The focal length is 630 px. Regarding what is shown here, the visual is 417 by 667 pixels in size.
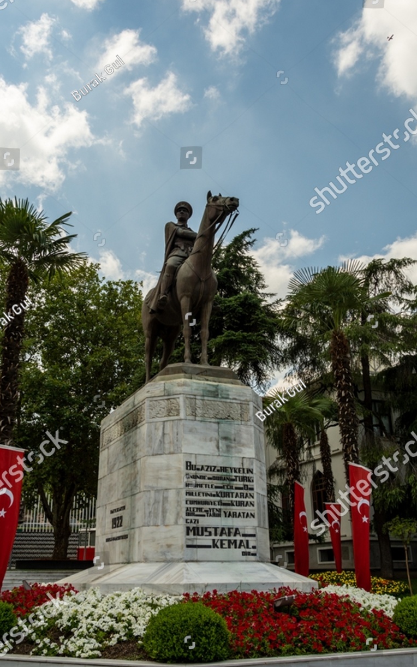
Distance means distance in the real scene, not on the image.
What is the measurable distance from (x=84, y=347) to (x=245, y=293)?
32.7ft

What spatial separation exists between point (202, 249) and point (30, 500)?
2876 centimetres

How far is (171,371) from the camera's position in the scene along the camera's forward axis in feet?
40.8

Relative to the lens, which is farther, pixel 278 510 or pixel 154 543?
pixel 278 510

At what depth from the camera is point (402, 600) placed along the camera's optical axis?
950 cm

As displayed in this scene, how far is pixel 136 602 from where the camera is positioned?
883 centimetres

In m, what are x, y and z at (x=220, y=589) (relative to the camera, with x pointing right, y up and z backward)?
(0.18, -3.93, -9.51)

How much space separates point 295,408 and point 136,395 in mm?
13054

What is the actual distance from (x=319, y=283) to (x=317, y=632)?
1445cm

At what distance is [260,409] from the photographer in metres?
12.8

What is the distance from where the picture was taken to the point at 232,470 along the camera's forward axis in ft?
37.4

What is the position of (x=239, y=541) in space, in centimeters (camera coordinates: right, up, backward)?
(55, -365, -1090)

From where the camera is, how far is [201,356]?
12994 millimetres

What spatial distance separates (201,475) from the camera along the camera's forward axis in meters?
11.1

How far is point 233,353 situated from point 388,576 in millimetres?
12260

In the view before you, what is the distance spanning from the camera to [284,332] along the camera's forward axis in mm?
32053

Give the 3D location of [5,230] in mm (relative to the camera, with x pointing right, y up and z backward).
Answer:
(-5835, 2952, -17844)

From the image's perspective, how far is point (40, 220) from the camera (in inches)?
718

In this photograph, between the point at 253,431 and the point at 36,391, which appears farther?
the point at 36,391

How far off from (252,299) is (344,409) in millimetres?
10841

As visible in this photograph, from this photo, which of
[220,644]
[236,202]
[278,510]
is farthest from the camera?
[278,510]

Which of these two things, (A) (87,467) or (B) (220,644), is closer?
(B) (220,644)

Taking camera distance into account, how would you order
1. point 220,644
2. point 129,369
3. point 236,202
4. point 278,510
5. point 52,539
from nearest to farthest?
point 220,644, point 236,202, point 278,510, point 129,369, point 52,539
